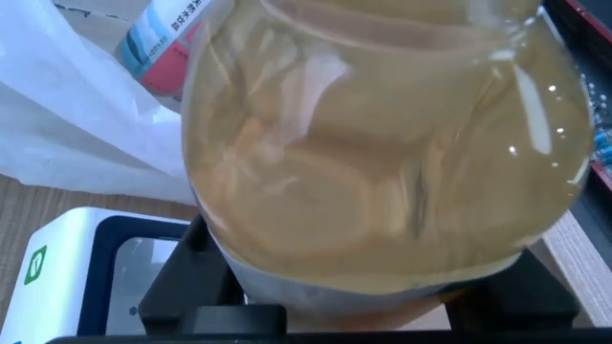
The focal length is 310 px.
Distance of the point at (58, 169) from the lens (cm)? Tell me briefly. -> 18.0 centimetres from the camera.
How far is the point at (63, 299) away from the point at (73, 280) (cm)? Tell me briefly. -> About 0.9 centimetres.
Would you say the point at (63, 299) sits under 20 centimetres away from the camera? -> yes
